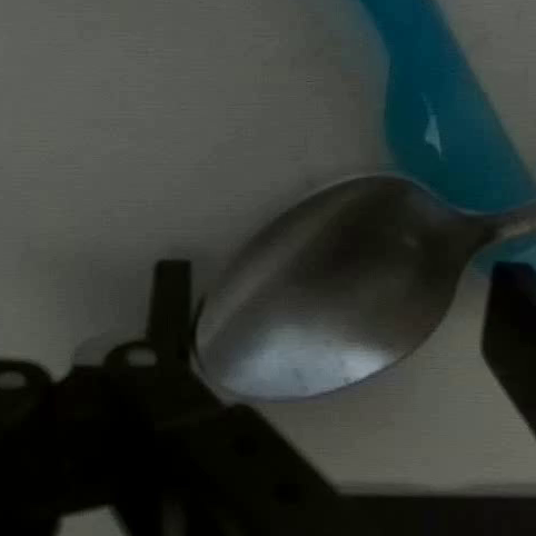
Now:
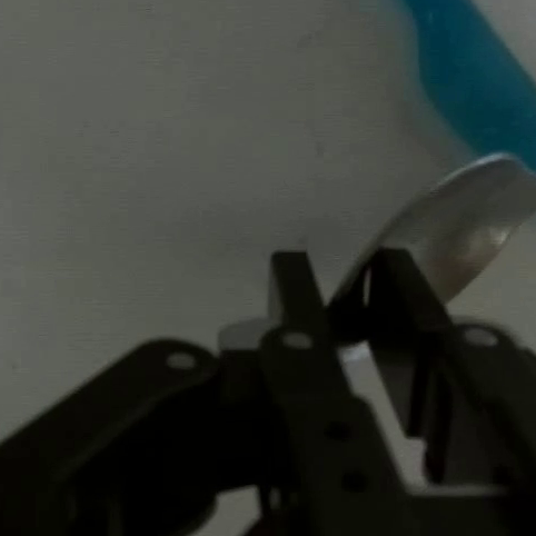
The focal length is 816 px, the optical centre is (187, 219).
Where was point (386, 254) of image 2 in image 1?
moved
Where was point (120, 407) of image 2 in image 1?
on the gripper
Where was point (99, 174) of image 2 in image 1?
[48, 194]
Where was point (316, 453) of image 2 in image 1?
on the gripper
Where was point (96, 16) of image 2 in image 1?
[54, 10]
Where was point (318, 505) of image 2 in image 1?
on the gripper
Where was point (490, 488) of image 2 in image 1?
on the gripper
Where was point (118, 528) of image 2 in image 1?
on the gripper
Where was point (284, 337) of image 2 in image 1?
on the gripper
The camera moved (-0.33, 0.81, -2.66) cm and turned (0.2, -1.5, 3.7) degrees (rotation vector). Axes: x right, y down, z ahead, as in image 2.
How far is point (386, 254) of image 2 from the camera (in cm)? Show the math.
Same point in image 1: it moved, so can't triangulate
Depth ≈ 16.2 cm
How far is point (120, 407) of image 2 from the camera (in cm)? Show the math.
Same point in image 1: it moves with the camera, so can't triangulate
Depth ≈ 10.9 cm
